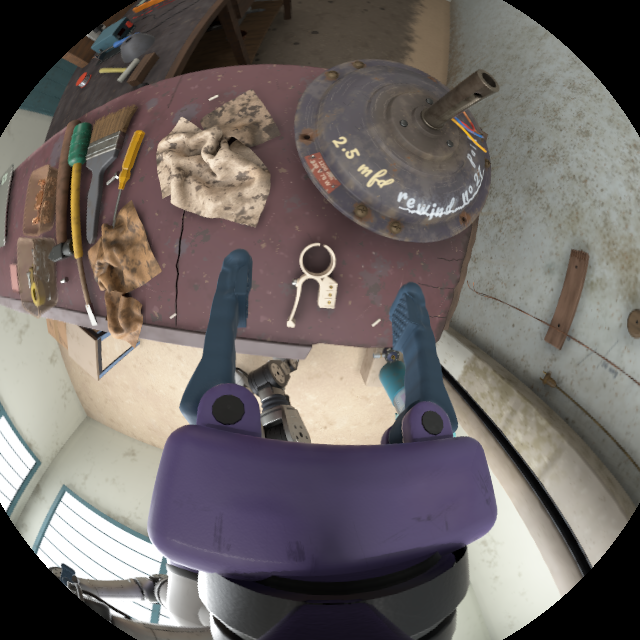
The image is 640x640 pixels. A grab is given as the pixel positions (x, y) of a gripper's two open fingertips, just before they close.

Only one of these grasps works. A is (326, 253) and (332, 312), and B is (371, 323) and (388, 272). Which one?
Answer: A

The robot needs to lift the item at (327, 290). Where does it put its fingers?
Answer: [[281, 288], [345, 298]]

